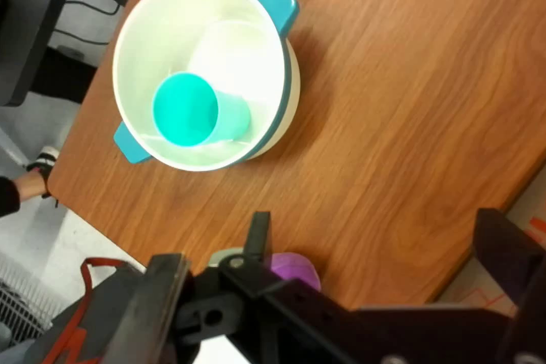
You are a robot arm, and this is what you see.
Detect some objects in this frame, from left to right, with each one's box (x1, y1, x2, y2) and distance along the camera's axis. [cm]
white pot: [113, 0, 300, 171], 28.8 cm
turquoise plastic cup: [153, 72, 250, 147], 25.3 cm

